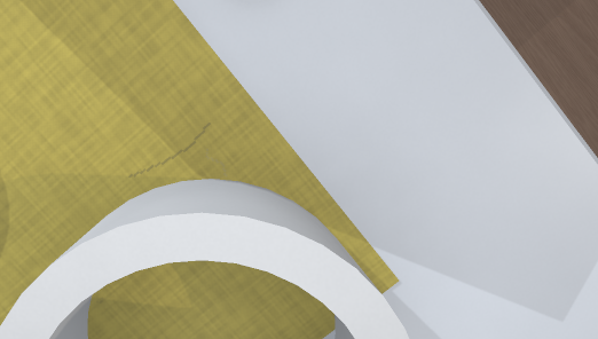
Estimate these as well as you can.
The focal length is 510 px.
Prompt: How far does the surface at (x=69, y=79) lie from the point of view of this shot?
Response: 13.5 centimeters from the camera.

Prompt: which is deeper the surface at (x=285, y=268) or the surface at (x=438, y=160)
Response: Farther: the surface at (x=438, y=160)

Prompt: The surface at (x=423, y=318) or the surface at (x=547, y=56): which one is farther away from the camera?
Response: The surface at (x=547, y=56) lies farther out.

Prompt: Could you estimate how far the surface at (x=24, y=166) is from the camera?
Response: About 13.6 centimeters from the camera.

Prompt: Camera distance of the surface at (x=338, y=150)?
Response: It's 14.9 centimeters away.

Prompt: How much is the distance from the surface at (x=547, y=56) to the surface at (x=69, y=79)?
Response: Just about 99.1 centimeters.

